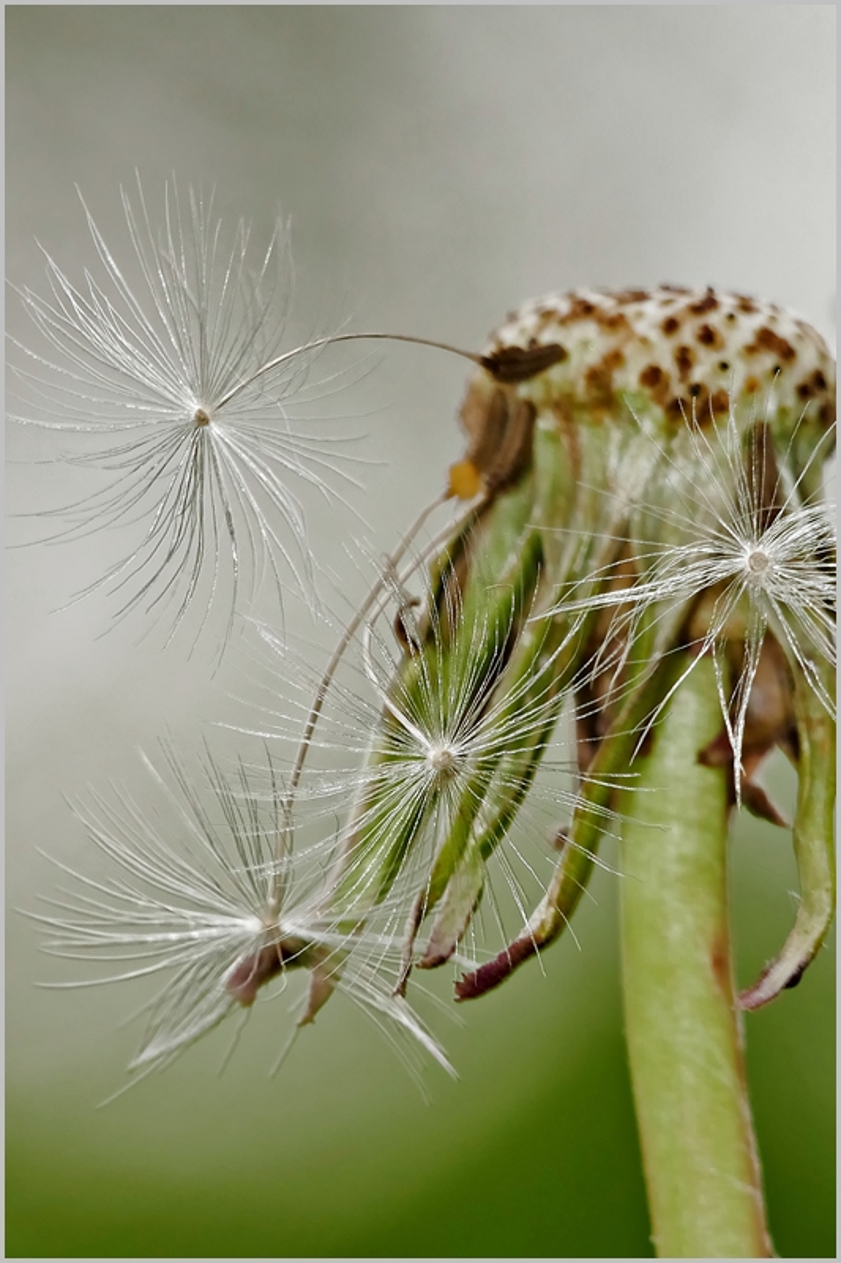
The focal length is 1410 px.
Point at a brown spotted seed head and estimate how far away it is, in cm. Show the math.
Position in the image: (644, 368)
Edge pixels: (470, 387), (827, 349)
Size in the image = sqrt((827 - 470)^2 + (387 - 349)^2) = 359 px
Actual size ≈ 1.1 cm
Depth = focal length * actual size / size in the image = 1410 * 1.1 / 359 = 4.3 cm
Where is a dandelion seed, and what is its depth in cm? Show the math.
Position in the image: (186, 409)
Edge pixels: (139, 185), (231, 614)
Size in the image = sqrt((231 - 139)^2 + (614 - 185)^2) = 439 px
Actual size ≈ 1.4 cm
Depth = focal length * actual size / size in the image = 1410 * 1.4 / 439 = 4.5 cm
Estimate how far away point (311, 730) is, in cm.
4.5
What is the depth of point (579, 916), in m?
0.05
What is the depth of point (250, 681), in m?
0.04
